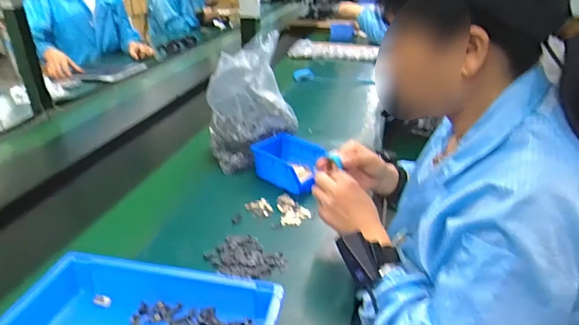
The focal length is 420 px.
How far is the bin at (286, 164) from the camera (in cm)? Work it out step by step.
Opposite edges: (250, 146), (315, 173)
Real span ≈ 15.1 cm
Span in pixels = sqrt((315 - 250)^2 + (173 - 146)^2) = 70 px
Distance from the camera = focal length * real span / span in pixels = 420 * 15.1 / 70 = 90.6 cm
